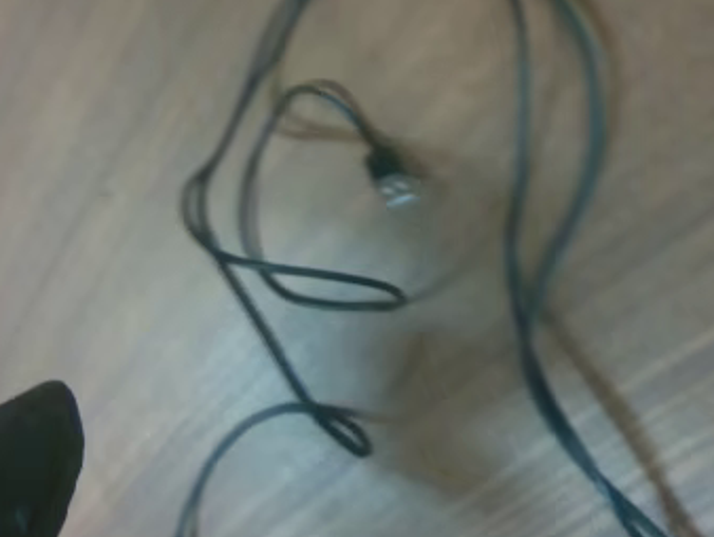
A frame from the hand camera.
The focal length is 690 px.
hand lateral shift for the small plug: 1 centimetre left
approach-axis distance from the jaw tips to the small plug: 20 centimetres
